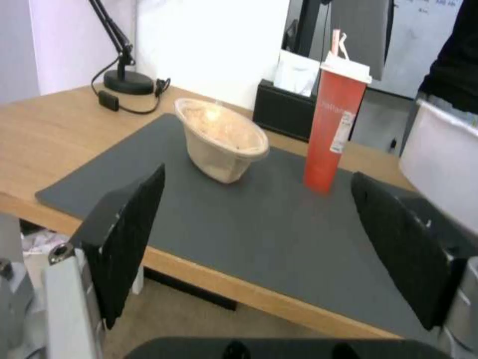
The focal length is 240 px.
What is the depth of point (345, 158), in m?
0.682
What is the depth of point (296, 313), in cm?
26.0
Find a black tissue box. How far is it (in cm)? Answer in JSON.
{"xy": [284, 112], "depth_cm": 70.3}
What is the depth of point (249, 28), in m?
0.821
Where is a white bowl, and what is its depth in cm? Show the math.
Location: (216, 152)
Endpoints: (174, 107), (249, 163)
Size in pixels = sqrt((249 - 174)**2 + (163 - 107)**2) = 94 px
Real size ~ 15.3 cm
Distance from the camera = focal length * real size / size in pixels = 240 * 15.3 / 94 = 39.1 cm
